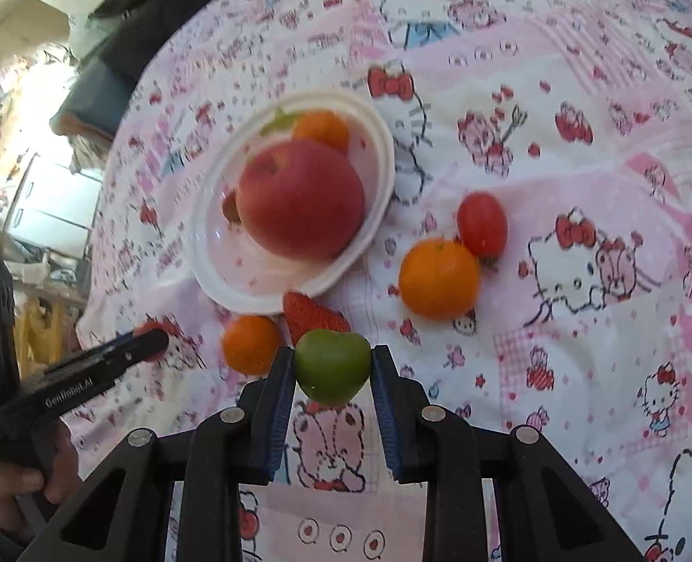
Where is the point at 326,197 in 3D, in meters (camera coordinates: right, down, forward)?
(-0.011, -0.048, 0.177)

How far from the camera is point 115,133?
439 mm

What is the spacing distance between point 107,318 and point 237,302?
24.7 cm

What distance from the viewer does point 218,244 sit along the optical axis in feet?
0.888

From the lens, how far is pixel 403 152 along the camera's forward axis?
20.9 centimetres

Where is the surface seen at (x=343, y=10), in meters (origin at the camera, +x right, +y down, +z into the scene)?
(0.002, -0.326, 0.276)

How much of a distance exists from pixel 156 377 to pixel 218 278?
0.446ft

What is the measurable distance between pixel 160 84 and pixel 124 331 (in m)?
0.411

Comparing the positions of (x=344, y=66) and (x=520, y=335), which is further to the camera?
(x=344, y=66)

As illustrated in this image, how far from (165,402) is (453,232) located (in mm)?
289

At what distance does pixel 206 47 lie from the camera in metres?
0.407

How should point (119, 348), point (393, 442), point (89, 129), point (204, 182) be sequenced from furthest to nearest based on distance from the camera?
point (89, 129)
point (204, 182)
point (119, 348)
point (393, 442)

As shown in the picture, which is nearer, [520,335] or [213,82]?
[520,335]

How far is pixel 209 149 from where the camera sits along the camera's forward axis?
300 millimetres

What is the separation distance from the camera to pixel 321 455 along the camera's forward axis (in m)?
0.167

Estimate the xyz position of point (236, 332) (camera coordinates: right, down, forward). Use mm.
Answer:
(-72, 35, 198)

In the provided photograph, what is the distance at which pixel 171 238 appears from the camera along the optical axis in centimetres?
31.8

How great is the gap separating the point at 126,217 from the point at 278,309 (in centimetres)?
31.8

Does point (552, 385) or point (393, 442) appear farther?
point (552, 385)

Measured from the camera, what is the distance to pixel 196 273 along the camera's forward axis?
248mm

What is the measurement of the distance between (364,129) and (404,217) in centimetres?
8.0

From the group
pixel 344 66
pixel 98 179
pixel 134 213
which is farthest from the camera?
pixel 98 179

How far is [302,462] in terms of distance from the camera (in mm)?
169
